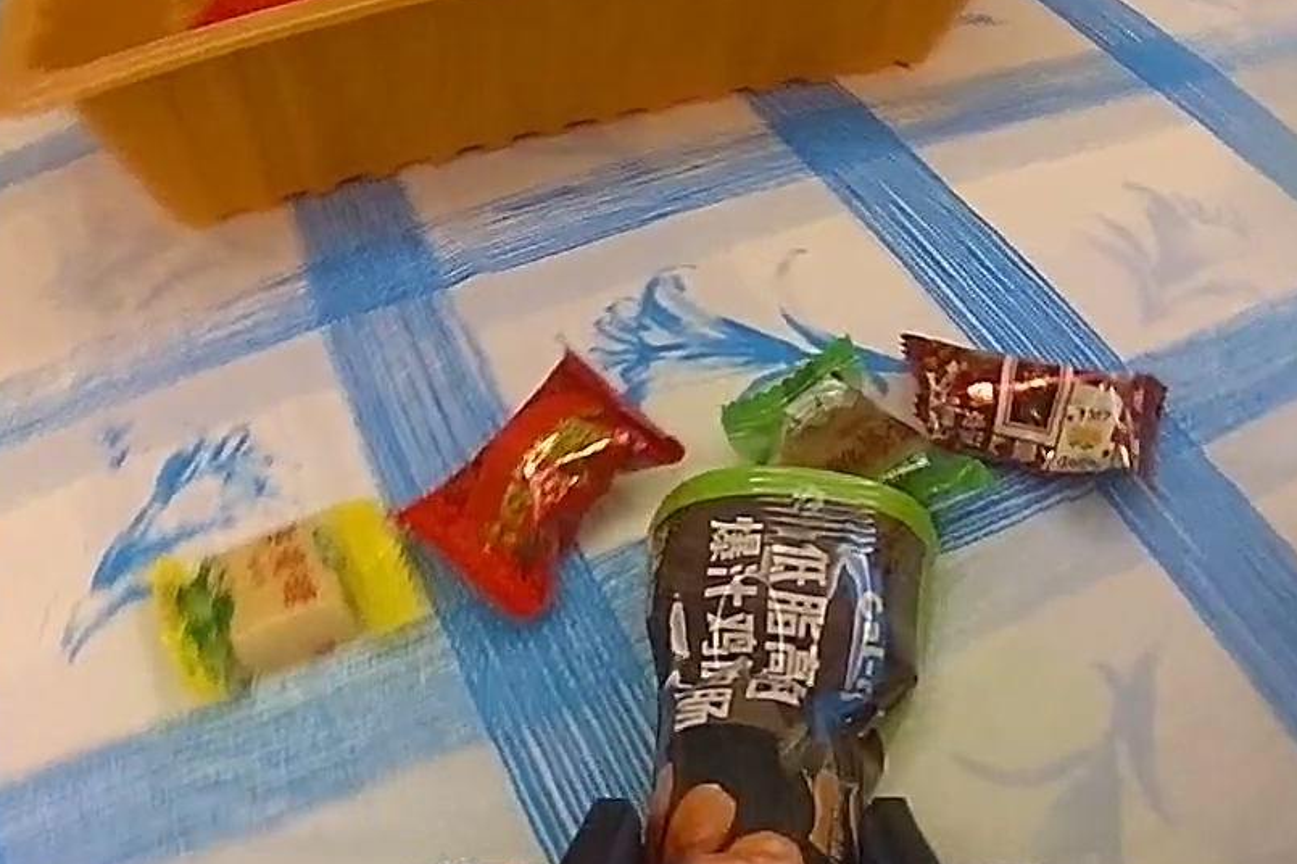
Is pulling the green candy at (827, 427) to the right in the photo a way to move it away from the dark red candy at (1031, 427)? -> no
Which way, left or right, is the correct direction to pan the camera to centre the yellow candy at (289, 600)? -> left
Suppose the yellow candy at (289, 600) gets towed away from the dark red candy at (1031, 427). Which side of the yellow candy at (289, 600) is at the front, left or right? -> left
